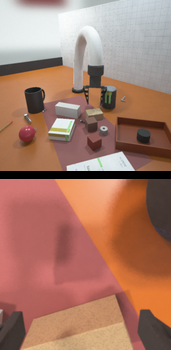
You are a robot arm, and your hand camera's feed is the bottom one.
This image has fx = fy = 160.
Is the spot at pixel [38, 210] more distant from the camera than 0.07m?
Yes
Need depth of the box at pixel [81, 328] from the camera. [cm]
The camera is 10.4cm from the box at pixel [81, 328].
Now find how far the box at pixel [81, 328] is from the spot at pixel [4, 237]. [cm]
That's roughly 8.2cm.
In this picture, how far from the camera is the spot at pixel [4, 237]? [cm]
It's 10.9cm away.
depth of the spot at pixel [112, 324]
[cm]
The spot at pixel [112, 324] sits about 9.8cm away.
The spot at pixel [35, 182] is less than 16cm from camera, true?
Yes
